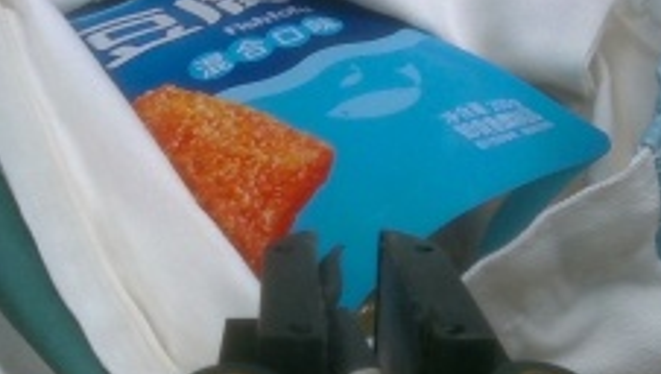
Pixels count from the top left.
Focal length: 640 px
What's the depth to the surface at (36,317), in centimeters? About 13.5 cm
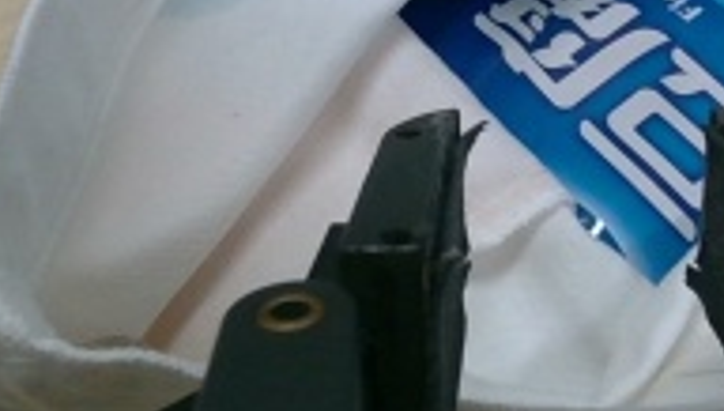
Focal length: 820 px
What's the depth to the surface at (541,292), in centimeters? About 15.6 cm
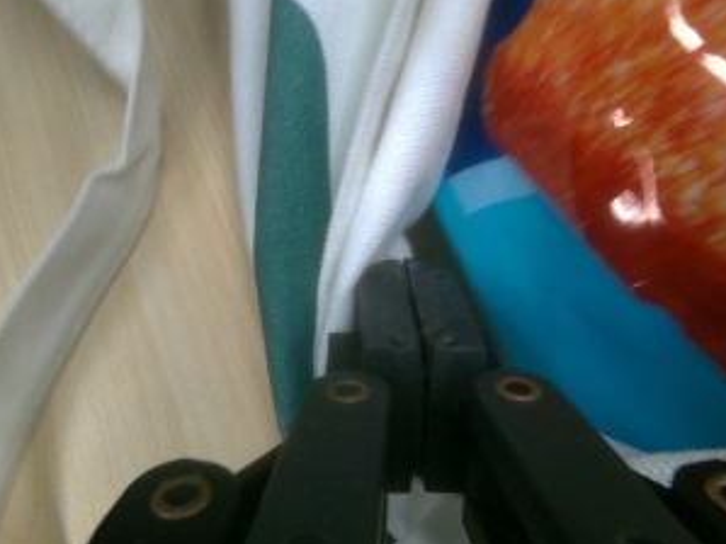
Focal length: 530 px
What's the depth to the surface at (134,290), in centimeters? About 14.4 cm
